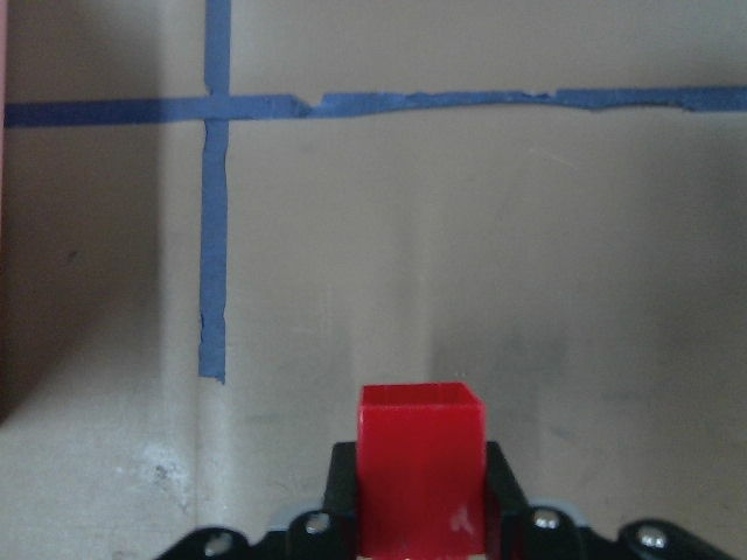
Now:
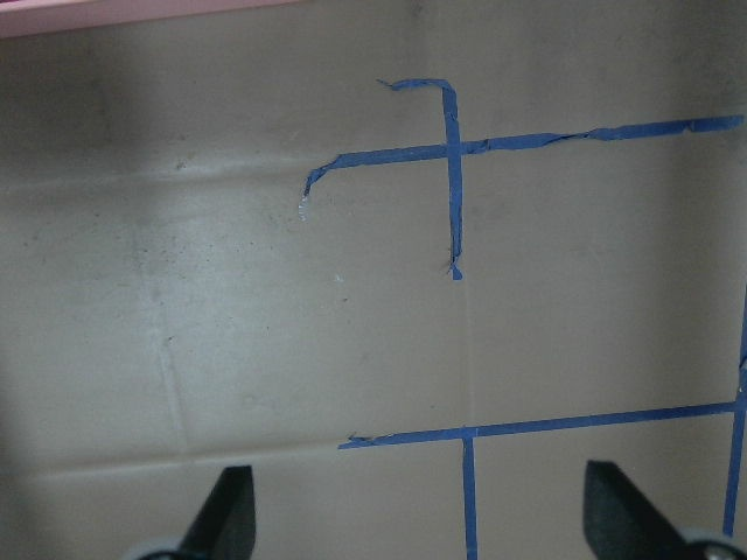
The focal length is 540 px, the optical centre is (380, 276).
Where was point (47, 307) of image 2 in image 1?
out of view
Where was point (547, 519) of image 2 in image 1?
out of view
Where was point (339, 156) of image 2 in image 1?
out of view
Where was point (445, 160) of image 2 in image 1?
out of view
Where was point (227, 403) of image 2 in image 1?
out of view
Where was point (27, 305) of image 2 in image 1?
out of view
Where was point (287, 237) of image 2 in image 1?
out of view
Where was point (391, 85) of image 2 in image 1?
out of view
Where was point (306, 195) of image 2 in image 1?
out of view
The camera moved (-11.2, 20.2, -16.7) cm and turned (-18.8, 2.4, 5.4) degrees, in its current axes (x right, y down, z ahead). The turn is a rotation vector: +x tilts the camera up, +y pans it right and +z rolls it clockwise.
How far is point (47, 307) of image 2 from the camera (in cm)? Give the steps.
Match in image 1: out of view, so can't triangulate
Depth by eye ≈ 43.3 cm
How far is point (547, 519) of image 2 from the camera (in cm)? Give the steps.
Match in image 1: out of view, so can't triangulate
Depth by eye ≈ 49.6 cm
